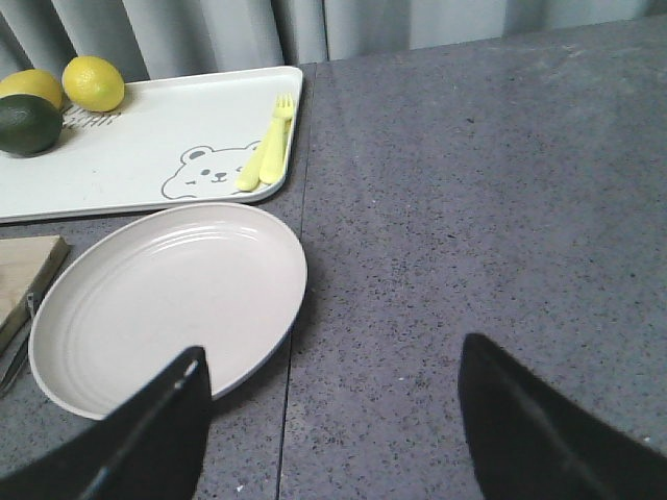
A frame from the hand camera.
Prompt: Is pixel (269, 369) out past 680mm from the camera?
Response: nope

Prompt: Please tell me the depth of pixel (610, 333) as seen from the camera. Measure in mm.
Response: Somewhere near 325mm.

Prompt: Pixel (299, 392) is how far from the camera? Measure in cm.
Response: That's 32.5cm.

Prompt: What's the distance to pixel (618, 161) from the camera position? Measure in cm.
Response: Maybe 44.8cm.

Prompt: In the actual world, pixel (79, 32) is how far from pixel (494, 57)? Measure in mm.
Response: roughly 538mm

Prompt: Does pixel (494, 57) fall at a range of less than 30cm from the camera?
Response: nope

